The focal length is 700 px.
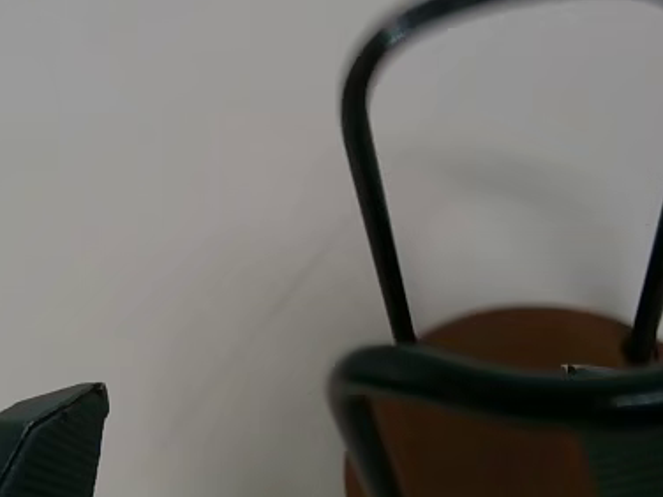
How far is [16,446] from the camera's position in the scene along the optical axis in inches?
2.71

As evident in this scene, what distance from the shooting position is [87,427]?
89mm

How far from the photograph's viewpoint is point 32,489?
2.72 inches

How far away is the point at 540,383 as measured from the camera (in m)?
0.083

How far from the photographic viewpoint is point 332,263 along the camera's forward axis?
25.5 centimetres

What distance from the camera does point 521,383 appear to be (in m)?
0.085
